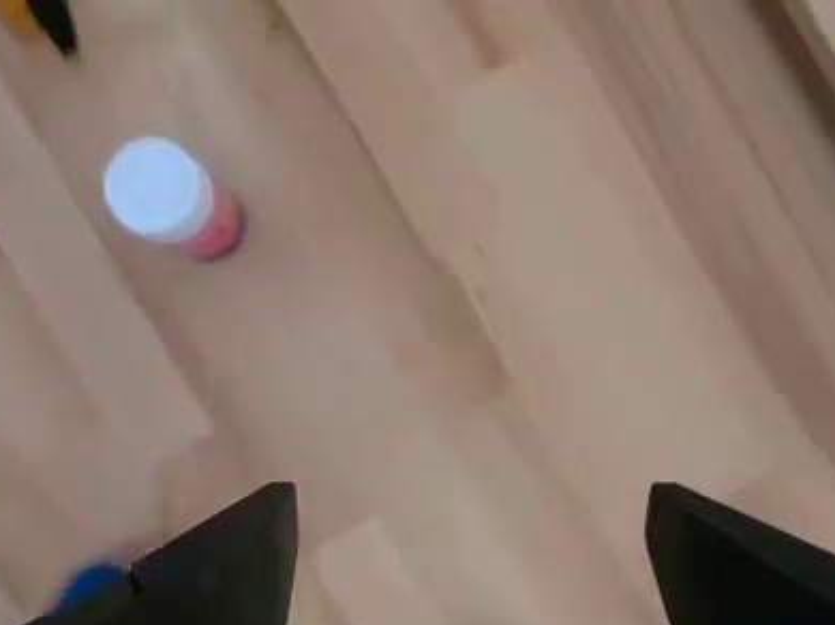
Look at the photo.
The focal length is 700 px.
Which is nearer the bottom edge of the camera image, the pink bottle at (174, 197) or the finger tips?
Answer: the finger tips
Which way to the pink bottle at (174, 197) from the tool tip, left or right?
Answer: left
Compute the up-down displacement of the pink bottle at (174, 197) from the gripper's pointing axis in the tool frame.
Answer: 3.0 cm up
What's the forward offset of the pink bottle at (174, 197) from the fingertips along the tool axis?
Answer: 18.6 cm
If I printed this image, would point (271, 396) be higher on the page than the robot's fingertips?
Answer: yes
